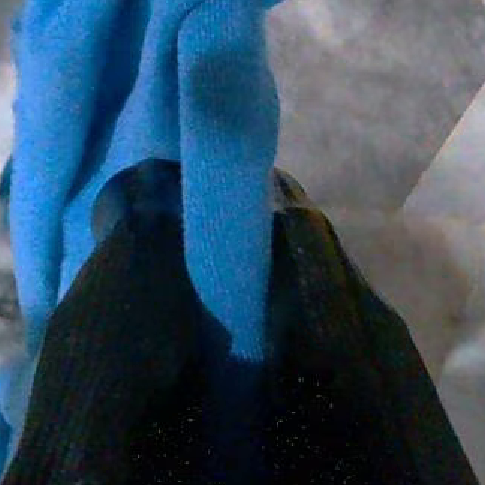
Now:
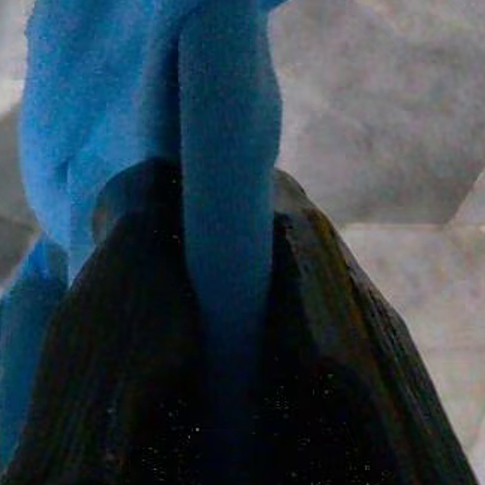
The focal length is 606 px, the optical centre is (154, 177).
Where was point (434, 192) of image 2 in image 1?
[385, 188]
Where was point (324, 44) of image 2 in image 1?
[288, 63]
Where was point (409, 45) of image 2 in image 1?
[359, 70]
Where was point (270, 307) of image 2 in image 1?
on the gripper
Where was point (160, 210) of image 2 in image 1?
on the gripper
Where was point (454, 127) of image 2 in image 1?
[399, 136]
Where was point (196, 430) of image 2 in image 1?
on the gripper
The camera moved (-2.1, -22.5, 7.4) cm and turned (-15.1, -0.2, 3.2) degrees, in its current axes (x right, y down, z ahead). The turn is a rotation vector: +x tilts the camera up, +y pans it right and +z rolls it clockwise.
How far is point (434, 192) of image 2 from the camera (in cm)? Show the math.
In image 1: (385, 188)
Lens distortion: small
Corrected for the turn = (385, 188) rotated by (15.1, 0.2, -3.2) degrees = (391, 12)
Shift in y = 12 − 192 = -180 px
Pixels from centre = 12 − 177 = -165 px
Depth = (focal length × move down − pixels from centre × move ahead) ÷ shift = (606 × (-22.5) − (-165) × 7.4) ÷ (-180) = (-13635 − (-1221)) ÷ (-180) = -12414 ÷ (-180) = 69.0 cm
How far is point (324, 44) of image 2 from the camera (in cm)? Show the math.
In image 1: (288, 63)
Lens distortion: small
Corrected for the turn = (288, 63) rotated by (15.1, 0.2, -3.2) degrees = (291, -124)
Shift in y = -124 − 44 = -168 px
Pixels from centre = -124 − 177 = -301 px
Depth = (focal length × move down − pixels from centre × move ahead) ÷ shift = (606 × (-22.5) − (-301) × 7.4) ÷ (-168) = (-13635 − (-2227.4)) ÷ (-168) = -11407.6 ÷ (-168) = 67.9 cm
